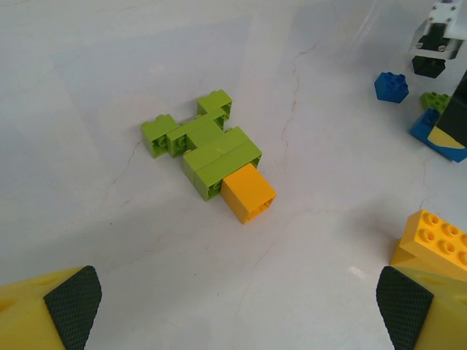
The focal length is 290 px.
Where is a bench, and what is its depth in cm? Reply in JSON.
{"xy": [109, 73], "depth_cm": 33.4}
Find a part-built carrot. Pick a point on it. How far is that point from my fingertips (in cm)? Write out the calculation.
Where the fingertips would meet: at (238, 281), depth: about 9.4 cm
Part-built carrot: at (208, 153), depth: about 26.1 cm
Ahead = object depth - fingertip depth = 26.1 - 9.4 = 16.7 cm
Right of the fingertips: about -2.5 cm
Down from the fingertips: about -5.4 cm
Total distance = sqrt(ahead^2 + right^2 + down^2) = sqrt(16.7^2 + (-2.5)^2 + (-5.4)^2) = 17.7 cm
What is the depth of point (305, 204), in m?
0.285
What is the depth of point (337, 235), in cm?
27.4
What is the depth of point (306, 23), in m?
0.432
